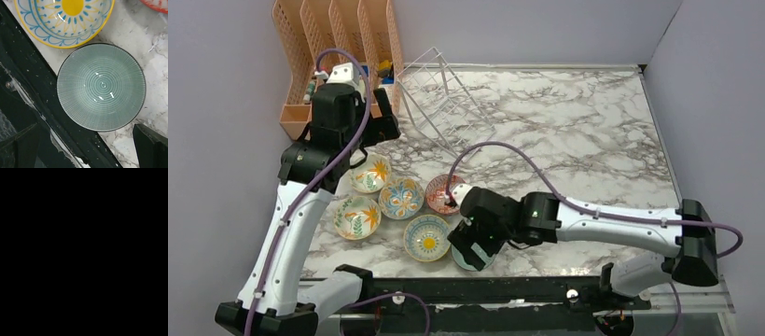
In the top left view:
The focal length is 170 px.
How far forward until the jaws are level with the black rail at <63, 152>? Answer in centimeters.
Answer: I'd say 5.3 centimeters.
Are my finger tips less than 23 centimeters off from the plain teal bowl at <101, 87>?
Answer: yes
L/R offset to the black rail at <63, 152> from the tips? Answer in centimeters.
Answer: For the black rail at <63, 152>: 4.9 centimeters to the left.
